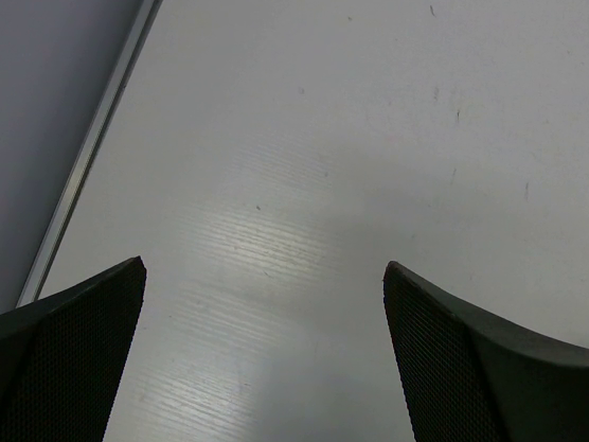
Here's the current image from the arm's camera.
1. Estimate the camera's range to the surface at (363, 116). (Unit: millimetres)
Roughly 374 mm.
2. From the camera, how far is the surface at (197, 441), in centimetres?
Roughly 31.5 cm.
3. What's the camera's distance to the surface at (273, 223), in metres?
Roughly 0.352 m.
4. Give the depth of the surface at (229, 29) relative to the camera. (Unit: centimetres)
Roughly 38.9 cm.
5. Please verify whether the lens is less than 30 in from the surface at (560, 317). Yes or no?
Yes.
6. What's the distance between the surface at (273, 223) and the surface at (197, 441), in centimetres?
Roughly 18.1 cm.
